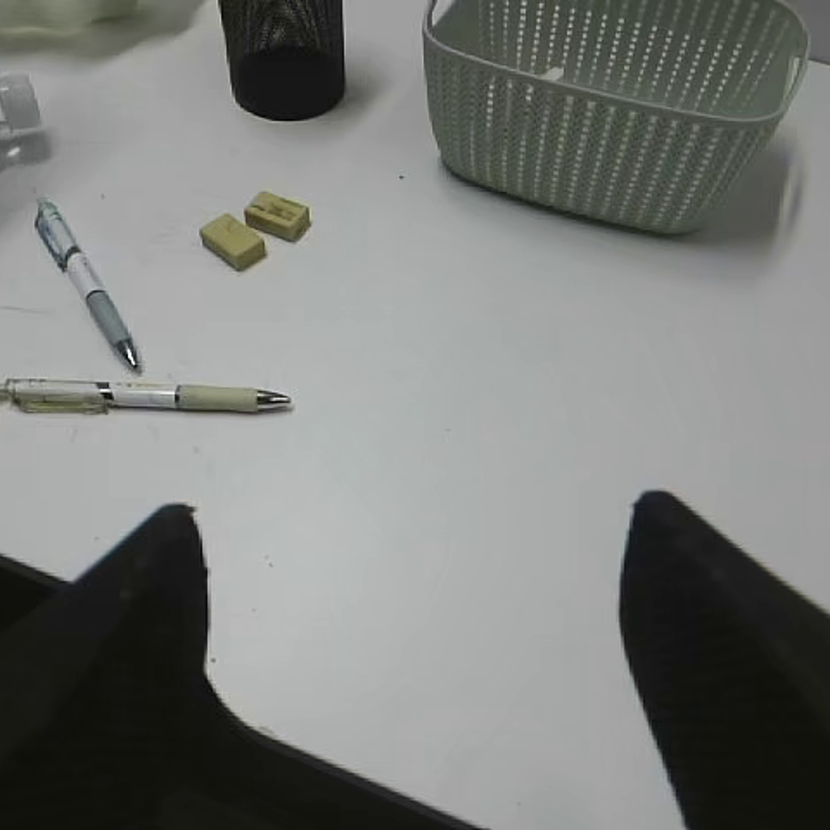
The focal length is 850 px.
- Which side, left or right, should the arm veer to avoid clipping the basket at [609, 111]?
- left
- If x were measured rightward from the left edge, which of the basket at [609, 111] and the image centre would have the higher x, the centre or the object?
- the object
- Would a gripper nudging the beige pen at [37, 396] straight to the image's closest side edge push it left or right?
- left
